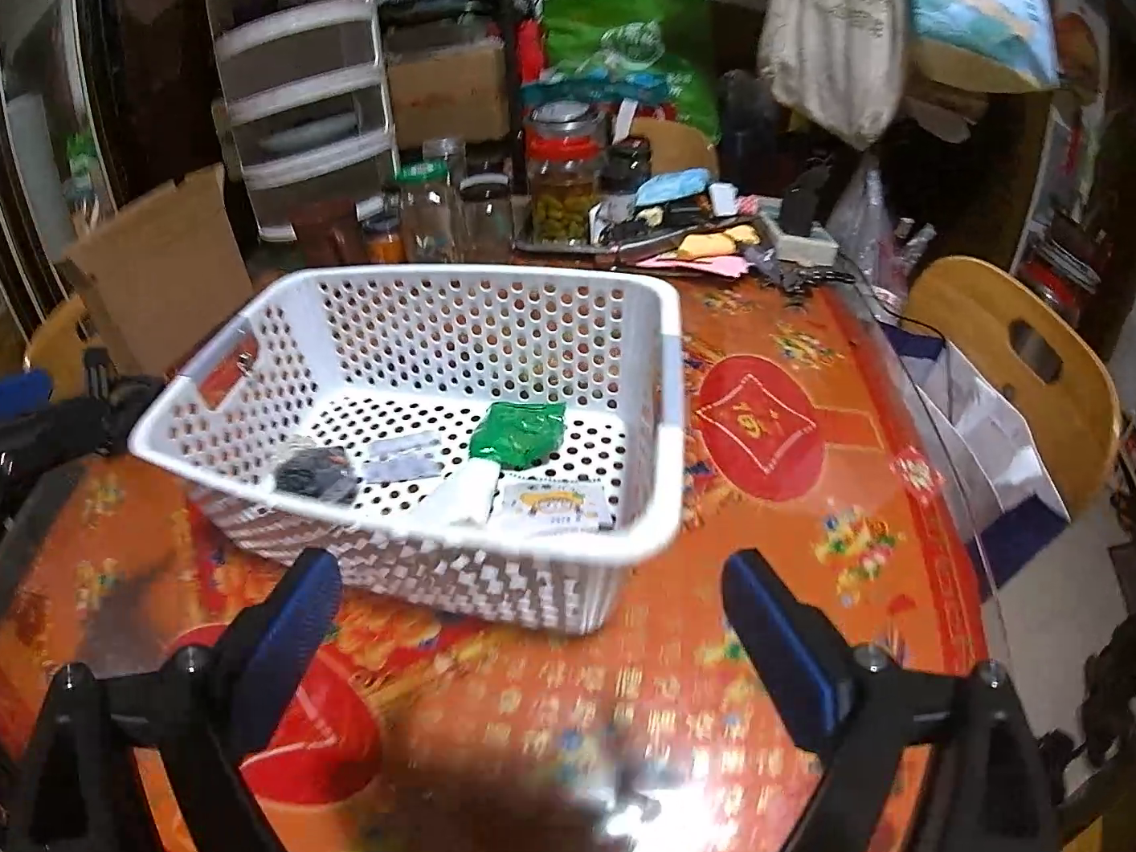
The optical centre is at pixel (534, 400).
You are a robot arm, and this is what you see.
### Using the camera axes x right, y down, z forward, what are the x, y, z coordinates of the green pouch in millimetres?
-9, 12, 357

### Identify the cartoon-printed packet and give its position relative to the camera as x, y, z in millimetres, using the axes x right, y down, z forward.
14, 55, 295

